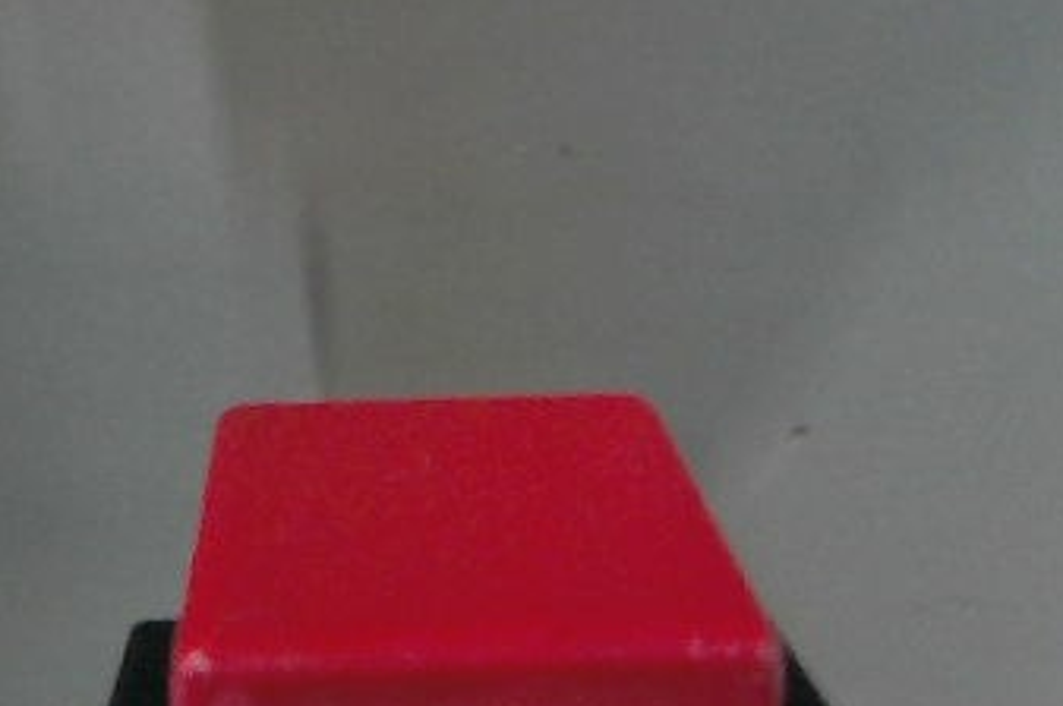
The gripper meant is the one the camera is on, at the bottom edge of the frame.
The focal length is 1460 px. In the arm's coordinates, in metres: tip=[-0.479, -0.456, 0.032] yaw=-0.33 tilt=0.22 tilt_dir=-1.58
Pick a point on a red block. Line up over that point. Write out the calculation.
Red block: pixel (474, 672)
Spot straight below the gripper: (402, 491)
Gap right in the image ≈ -0.003 m
Gap up in the image ≈ 0.030 m, ignoring height (the point only appears below the landing spot because of the viewpoint)
Image right, in the arm's axes = (cos(yaw), sin(yaw)) = (cos(-0.33), sin(-0.33)) = (0.946, -0.324)
Image up, in the arm's axes = (-sin(yaw), cos(yaw)) = (0.324, 0.946)
Move = gap right * image right + gap up * image up = -0.003 * (0.946, -0.324) + 0.030 * (0.324, 0.946) = (0.007, 0.029) m
Target = tip + move = (-0.479, -0.456) + (0.007, 0.029) = (-0.472, -0.427) m
Distance to move = sqrt(0.007^2 + 0.029^2) = 0.030 m
Lined up to begin with (within 0.02 m)? 0.030 >= 0.02, so no
